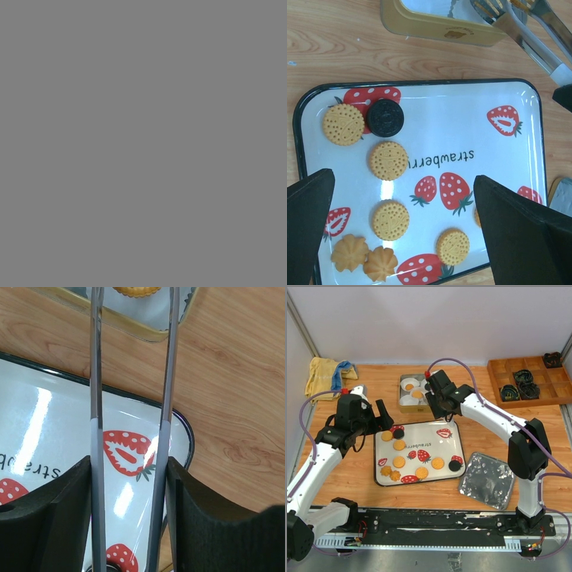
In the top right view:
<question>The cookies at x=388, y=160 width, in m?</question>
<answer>0.049 m</answer>
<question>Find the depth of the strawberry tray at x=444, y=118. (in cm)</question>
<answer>35.0 cm</answer>
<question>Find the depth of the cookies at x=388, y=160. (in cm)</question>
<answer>31.2 cm</answer>
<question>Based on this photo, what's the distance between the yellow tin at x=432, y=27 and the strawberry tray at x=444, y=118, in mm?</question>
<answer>117 mm</answer>
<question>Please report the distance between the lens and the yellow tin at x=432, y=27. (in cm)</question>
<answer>30.5 cm</answer>
